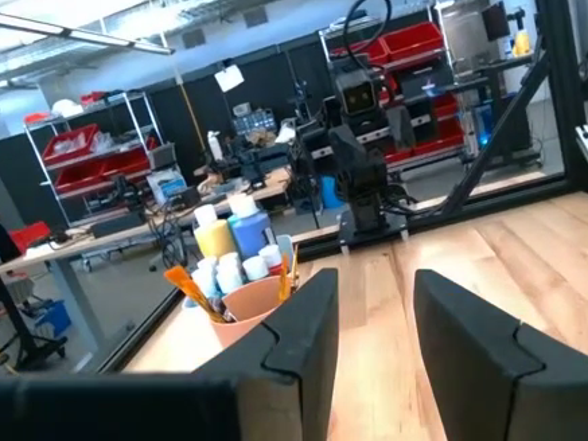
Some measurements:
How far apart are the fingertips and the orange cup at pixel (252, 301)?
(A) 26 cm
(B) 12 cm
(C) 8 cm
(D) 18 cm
A
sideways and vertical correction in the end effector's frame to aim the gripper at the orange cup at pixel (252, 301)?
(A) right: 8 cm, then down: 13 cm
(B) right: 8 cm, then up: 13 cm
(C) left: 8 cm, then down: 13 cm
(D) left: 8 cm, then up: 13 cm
C
